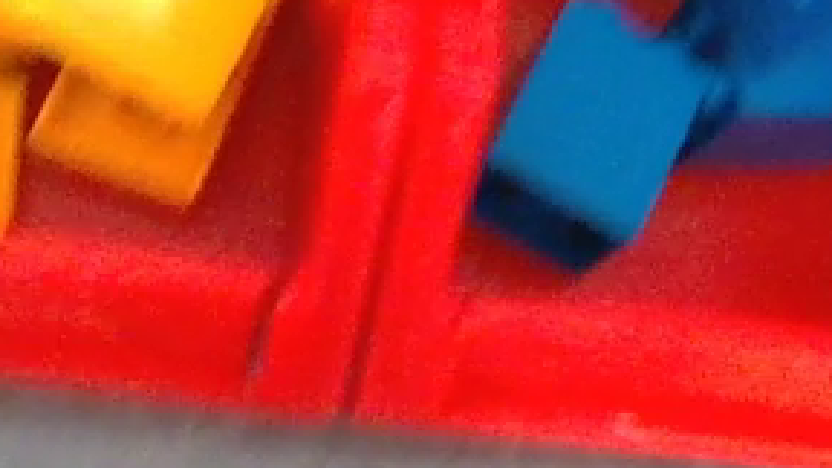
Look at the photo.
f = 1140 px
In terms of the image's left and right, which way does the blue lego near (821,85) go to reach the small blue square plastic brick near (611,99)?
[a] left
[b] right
a
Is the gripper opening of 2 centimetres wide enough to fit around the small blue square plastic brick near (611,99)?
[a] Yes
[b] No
b
